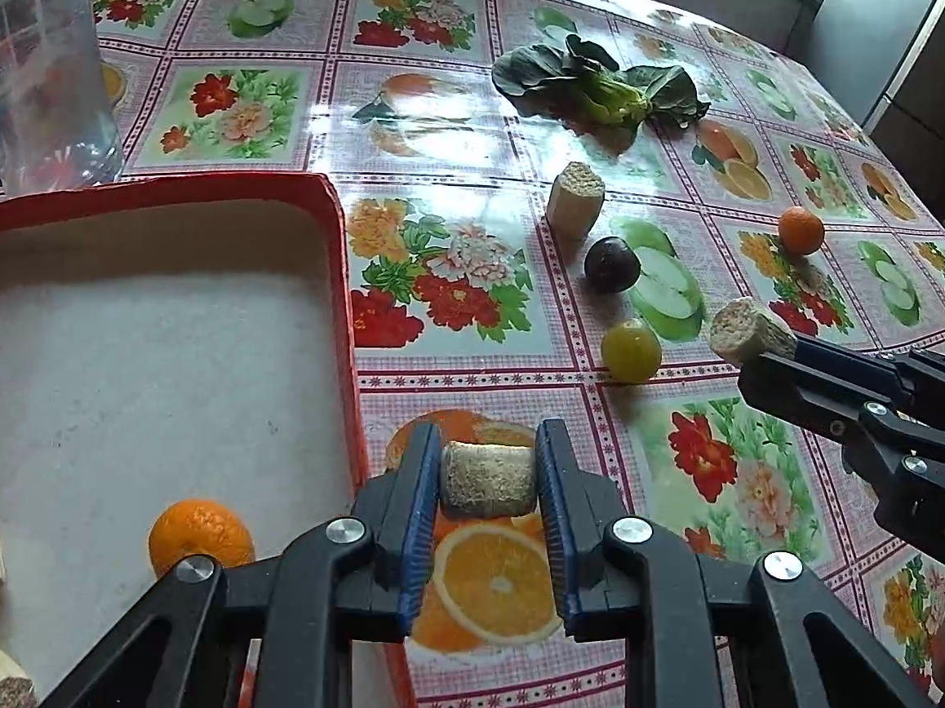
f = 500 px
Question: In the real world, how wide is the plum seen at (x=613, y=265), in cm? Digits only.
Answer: 2.8

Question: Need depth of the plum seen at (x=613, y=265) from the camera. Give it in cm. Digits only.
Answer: 23.3

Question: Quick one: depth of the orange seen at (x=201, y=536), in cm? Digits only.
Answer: 11.4

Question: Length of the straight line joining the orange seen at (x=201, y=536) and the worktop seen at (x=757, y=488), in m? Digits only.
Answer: 0.220

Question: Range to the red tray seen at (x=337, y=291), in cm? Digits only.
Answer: 18.8

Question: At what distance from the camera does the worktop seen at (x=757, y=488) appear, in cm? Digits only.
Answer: 19.4

